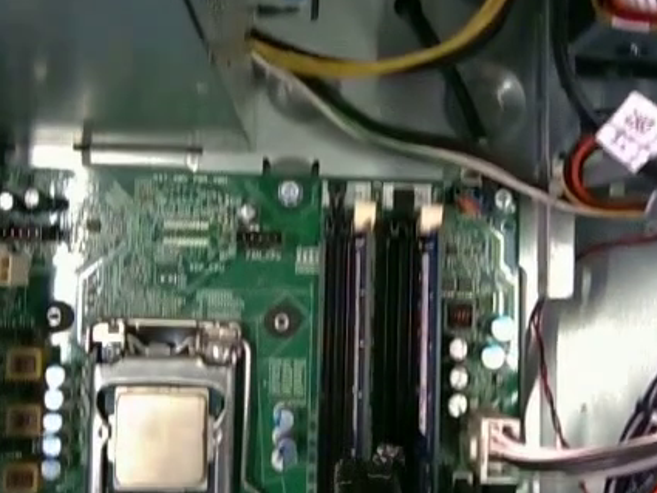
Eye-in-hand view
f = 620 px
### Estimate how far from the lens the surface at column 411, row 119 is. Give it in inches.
about 9 inches

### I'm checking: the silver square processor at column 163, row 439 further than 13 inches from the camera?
no

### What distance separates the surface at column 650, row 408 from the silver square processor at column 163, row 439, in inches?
about 6 inches

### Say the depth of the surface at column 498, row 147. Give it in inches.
about 9 inches

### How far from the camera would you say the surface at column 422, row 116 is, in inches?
about 9 inches

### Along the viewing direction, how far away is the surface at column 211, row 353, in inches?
about 8 inches

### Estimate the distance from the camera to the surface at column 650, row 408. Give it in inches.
about 7 inches

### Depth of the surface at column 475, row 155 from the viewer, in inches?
about 8 inches

